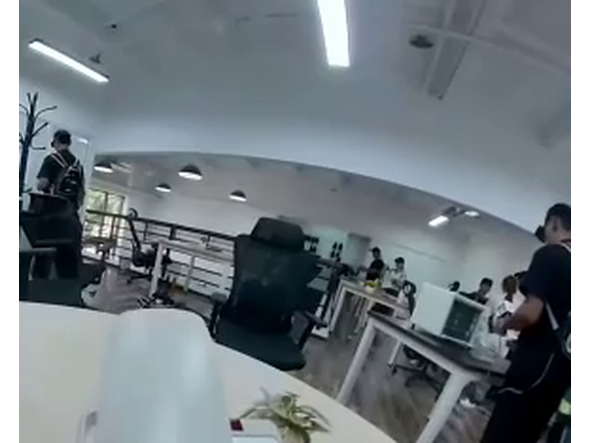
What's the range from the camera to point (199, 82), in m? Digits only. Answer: 4.46
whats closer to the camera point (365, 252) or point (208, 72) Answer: point (208, 72)
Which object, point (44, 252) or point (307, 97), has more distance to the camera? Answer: point (307, 97)
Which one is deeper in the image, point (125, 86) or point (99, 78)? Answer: point (125, 86)
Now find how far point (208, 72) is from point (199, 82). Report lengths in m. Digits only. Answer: 0.20
